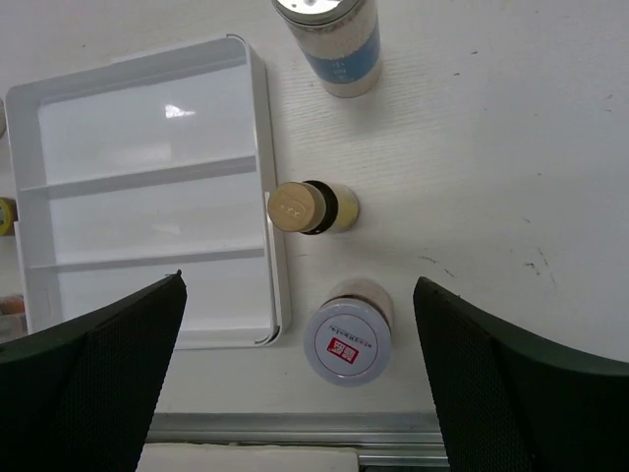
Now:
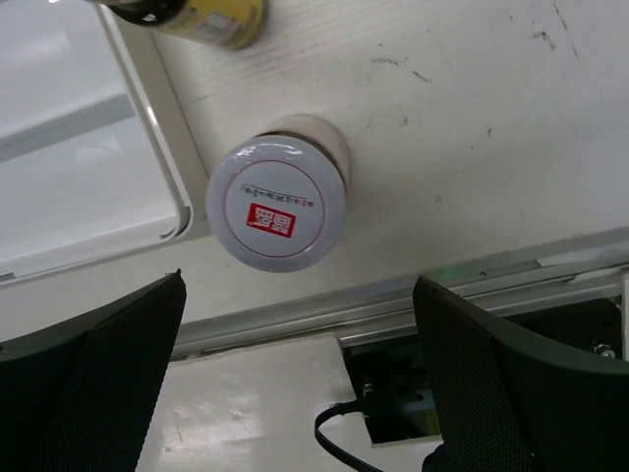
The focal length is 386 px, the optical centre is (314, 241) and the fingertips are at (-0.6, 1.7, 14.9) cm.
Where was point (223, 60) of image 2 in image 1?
[323, 236]
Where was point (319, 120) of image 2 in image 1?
[379, 287]
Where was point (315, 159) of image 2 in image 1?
[377, 319]
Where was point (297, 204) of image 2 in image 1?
[361, 344]
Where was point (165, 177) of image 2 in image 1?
[271, 303]
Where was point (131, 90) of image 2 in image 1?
[267, 245]
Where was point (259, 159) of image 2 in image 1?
[344, 312]
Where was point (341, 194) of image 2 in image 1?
[389, 343]
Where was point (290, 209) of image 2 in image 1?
[356, 346]
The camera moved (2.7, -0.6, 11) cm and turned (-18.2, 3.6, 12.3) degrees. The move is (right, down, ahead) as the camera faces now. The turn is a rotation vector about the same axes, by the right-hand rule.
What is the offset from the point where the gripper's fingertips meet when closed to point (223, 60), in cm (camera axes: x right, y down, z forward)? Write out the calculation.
Same point in image 1: (323, 236)
Lens distortion: small
Without the rotation = (323, 236) rotated by (18.2, -3.6, -12.3) degrees = (283, 110)
Disparity in x = 283 - 223 = 60 px
Pixels from centre = 283 - 314 = -31 px
Depth = (focal length × move right - pixels from centre × move ahead) / disparity = (386 × 2.7 - (-31) × 11) / 60 = (1042.2 - (-341)) / 60 = 1383.2 / 60 = 23.1 cm
Right of the camera = (x - centre x) × depth / focal length = (223 - 314) × 23.1 / 386 = -5.4 cm
Down from the camera = (y - centre y) × depth / focal length = (60 - 241) × 23.1 / 386 = -10.8 cm
From the fingertips = (right, down, depth) - fingertips = (-5.4, -10.8, 23.1) - (-0.6, 1.7, 14.9) = (-4.8, -12.5, 8.2) cm
Between the fingers? no
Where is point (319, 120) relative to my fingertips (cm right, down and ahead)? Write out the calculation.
Same point in image 1: (379, 287)
Lens distortion: small
Without the rotation = (379, 287) rotated by (18.2, -3.6, -12.3) degrees = (350, 152)
Disparity in y = 152 - 120 = 32 px
Pixels from centre = 152 - 241 = -89 px
Depth = (focal length × move down - pixels from centre × move ahead) / disparity = (386 × (-0.6) - (-89) × 11) / 32 = (-231.6 - (-979)) / 32 = 747.4 / 32 = 23.4 cm
Right of the camera = (x - centre x) × depth / focal length = (319 - 314) × 23.4 / 386 = 0.3 cm
Down from the camera = (y - centre y) × depth / focal length = (120 - 241) × 23.4 / 386 = -7.3 cm
From the fingertips = (right, down, depth) - fingertips = (0.3, -7.3, 23.4) - (-0.6, 1.7, 14.9) = (0.9, -9.0, 8.5) cm
Between the fingers? no
